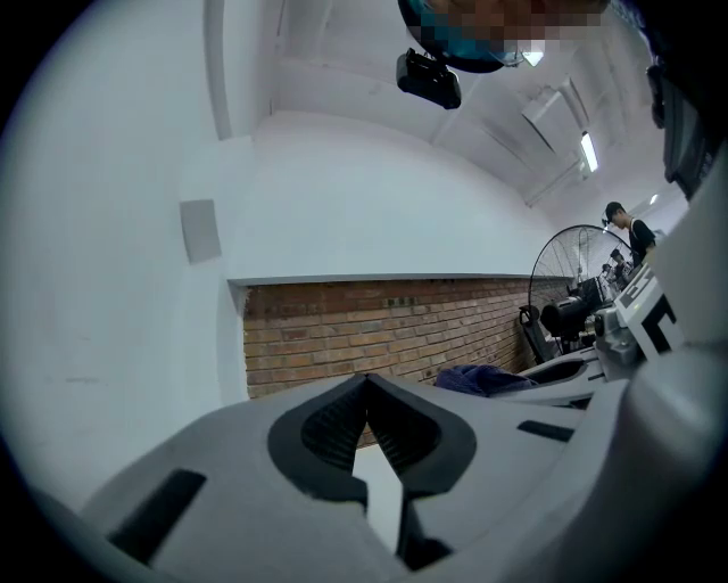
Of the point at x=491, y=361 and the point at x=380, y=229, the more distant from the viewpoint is the point at x=491, y=361.
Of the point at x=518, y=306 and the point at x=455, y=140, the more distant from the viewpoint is the point at x=455, y=140.
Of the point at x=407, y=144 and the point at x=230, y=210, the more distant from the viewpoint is the point at x=407, y=144.
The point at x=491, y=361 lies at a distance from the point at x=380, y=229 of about 116 cm.
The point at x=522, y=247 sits 139 cm from the camera.
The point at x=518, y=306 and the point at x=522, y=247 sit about 65 cm from each other.
